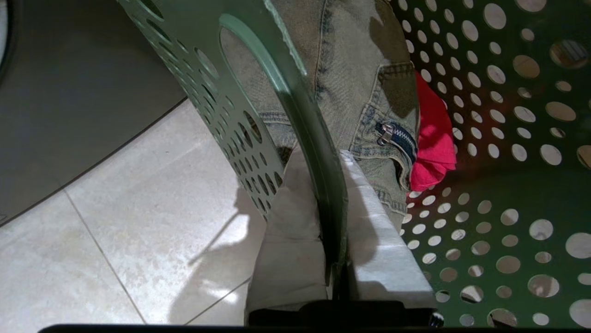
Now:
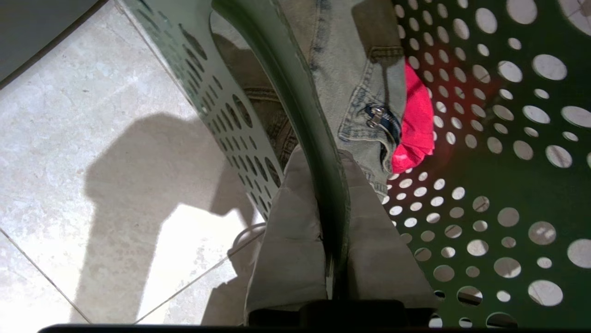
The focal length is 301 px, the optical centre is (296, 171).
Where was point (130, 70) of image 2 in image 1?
[197, 138]
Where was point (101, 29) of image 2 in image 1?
[181, 114]
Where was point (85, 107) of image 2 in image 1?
[165, 162]
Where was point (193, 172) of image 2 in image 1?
[233, 207]
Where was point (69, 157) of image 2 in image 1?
[150, 195]
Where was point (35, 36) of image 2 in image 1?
[144, 118]
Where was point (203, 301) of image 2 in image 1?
[235, 312]
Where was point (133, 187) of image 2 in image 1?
[190, 218]
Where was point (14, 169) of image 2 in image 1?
[115, 203]
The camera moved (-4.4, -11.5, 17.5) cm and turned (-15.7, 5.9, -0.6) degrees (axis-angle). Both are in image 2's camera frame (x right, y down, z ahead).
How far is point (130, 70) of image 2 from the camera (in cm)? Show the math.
In image 1: (197, 138)
Lens distortion: small
With the camera's turn undone = (197, 138) rotated by (15.7, -5.9, 0.6) degrees = (153, 45)
Shift in y = 45 - 70 = -25 px
Pixels from centre = 45 - 171 = -126 px
Depth = (focal length * move down - pixels from centre * move ahead) / shift = (301 * (-11.5) - (-126) * 17.5) / (-25) = (-3461.5 - (-2205)) / (-25) = -1256.5 / (-25) = 50.3 cm
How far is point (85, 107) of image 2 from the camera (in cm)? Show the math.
In image 1: (165, 162)
Lens distortion: small
With the camera's turn undone = (165, 162) rotated by (15.7, -5.9, 0.6) degrees = (119, 72)
Shift in y = 72 - 107 = -35 px
Pixels from centre = 72 - 171 = -99 px
Depth = (focal length * move down - pixels from centre * move ahead) / shift = (301 * (-11.5) - (-99) * 17.5) / (-35) = (-3461.5 - (-1732.5)) / (-35) = -1729 / (-35) = 49.4 cm
